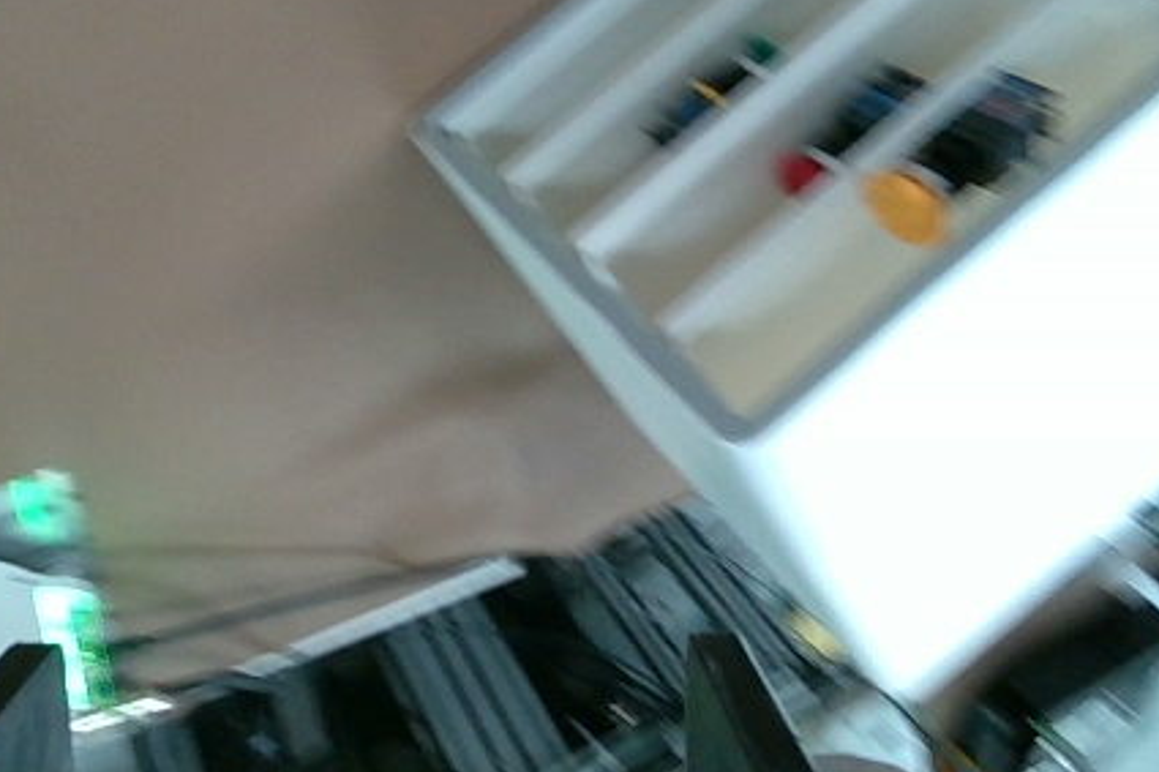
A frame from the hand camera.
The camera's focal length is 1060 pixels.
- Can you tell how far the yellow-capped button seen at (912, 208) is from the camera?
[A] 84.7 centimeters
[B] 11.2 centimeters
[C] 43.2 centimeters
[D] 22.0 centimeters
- [C]
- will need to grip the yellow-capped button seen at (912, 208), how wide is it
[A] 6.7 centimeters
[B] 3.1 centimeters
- [B]
